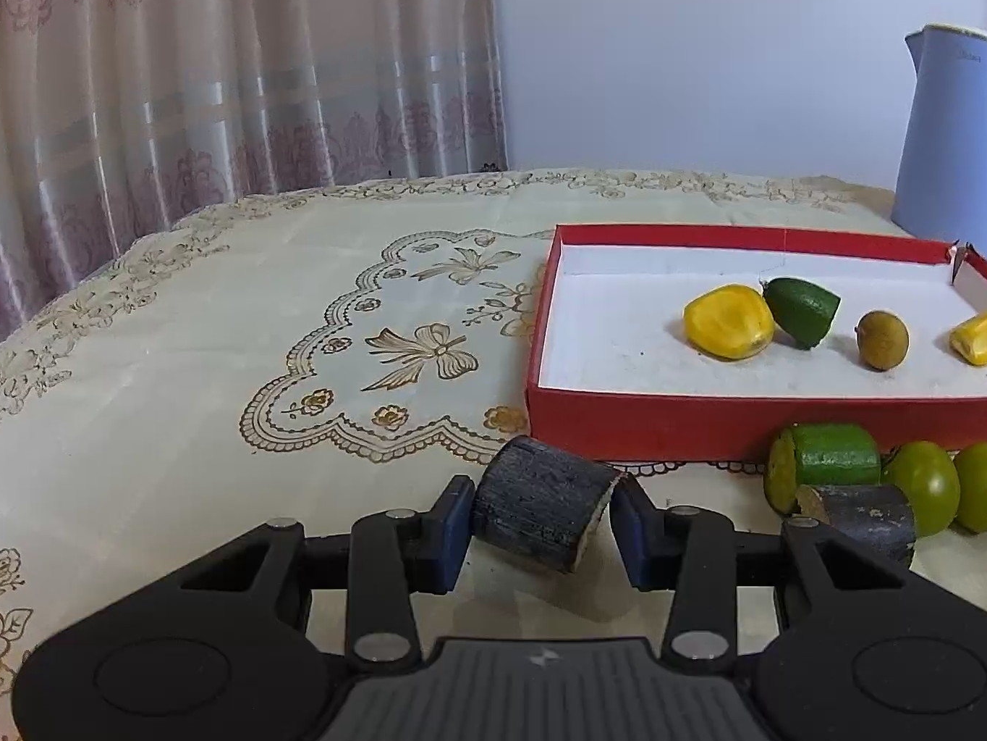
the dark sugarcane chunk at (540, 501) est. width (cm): 3.3
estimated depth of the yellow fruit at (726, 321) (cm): 25.8
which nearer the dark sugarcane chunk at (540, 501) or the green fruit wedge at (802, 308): dark sugarcane chunk
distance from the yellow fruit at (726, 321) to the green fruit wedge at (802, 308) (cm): 4.3
